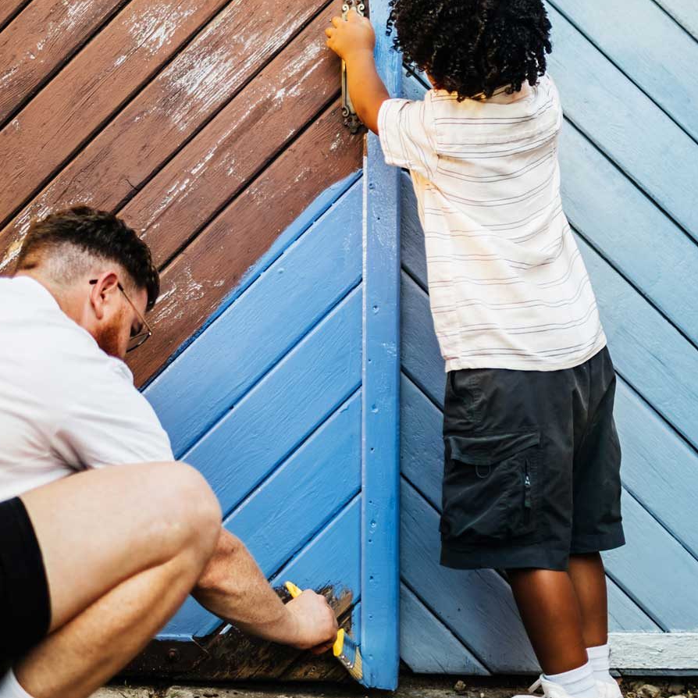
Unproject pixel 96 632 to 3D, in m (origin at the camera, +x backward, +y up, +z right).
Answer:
(-1.56, -0.45, -0.40)

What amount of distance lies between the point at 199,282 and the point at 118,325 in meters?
0.48

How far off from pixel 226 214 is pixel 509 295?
2.36 ft

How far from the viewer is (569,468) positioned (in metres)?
2.02

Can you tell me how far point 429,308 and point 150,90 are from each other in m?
0.83

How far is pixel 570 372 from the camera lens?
2043mm

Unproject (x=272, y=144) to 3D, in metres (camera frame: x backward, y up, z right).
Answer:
(-2.35, 0.48, -0.18)

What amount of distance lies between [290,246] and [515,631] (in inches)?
42.2

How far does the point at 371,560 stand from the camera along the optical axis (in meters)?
2.34

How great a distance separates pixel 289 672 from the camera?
237cm

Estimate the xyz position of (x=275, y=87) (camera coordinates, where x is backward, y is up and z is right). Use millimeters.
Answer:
(-2350, 611, -172)

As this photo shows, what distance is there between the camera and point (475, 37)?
193cm

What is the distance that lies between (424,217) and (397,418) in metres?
0.50

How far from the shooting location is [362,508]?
2346 mm

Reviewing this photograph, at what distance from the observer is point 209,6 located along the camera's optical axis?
2.34 m

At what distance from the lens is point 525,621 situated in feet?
6.67

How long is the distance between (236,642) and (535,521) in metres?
0.83

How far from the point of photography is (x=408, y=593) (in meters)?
2.41
